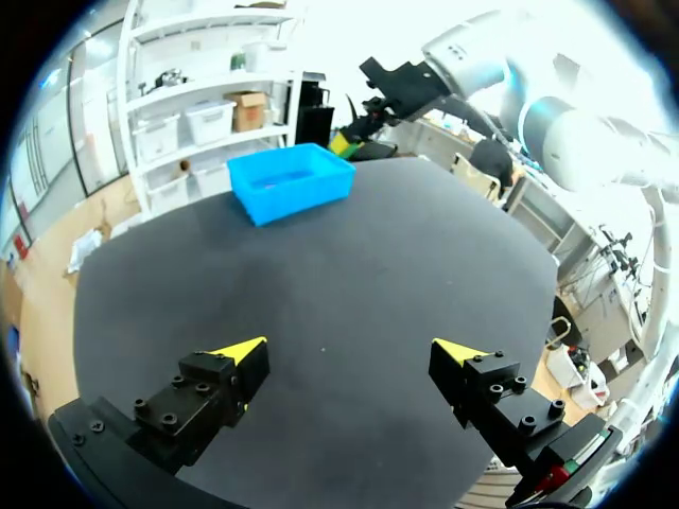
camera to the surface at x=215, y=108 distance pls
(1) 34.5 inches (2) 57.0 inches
1
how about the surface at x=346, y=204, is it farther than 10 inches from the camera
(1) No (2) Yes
2
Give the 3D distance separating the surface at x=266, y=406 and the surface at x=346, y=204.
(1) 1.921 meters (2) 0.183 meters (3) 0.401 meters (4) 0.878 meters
3
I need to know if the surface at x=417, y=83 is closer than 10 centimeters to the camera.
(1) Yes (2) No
2
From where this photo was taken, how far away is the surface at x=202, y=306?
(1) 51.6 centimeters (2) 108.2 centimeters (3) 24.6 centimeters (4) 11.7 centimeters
3
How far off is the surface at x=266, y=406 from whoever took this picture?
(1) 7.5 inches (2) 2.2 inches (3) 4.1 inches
1
